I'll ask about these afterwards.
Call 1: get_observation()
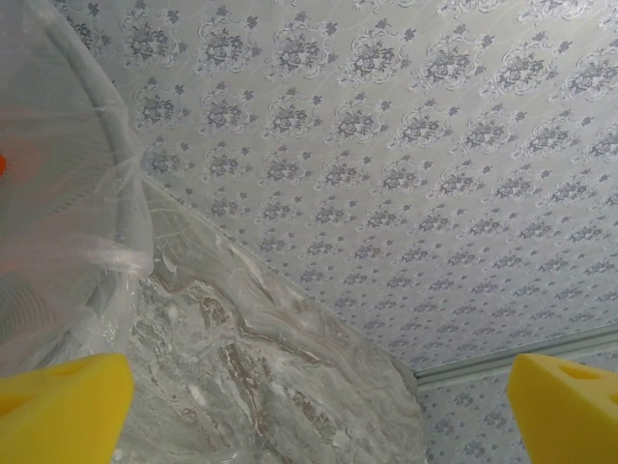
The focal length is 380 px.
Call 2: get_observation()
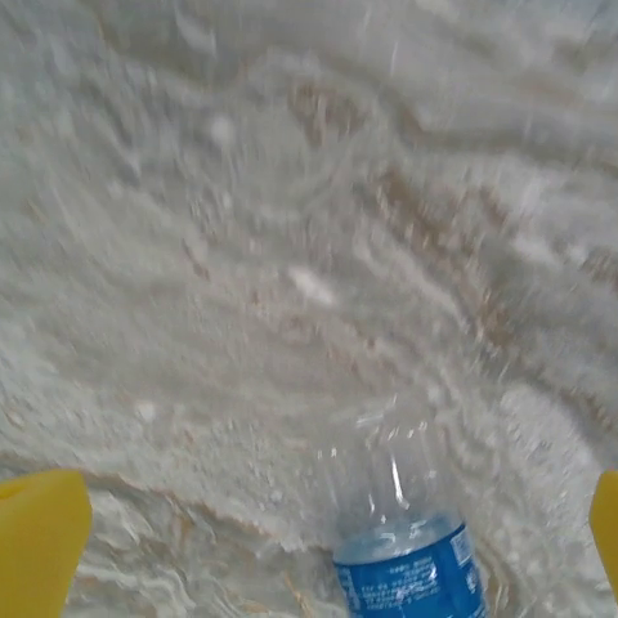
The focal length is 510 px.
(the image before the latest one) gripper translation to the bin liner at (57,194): 13 cm to the left; 1 cm up; 11 cm forward
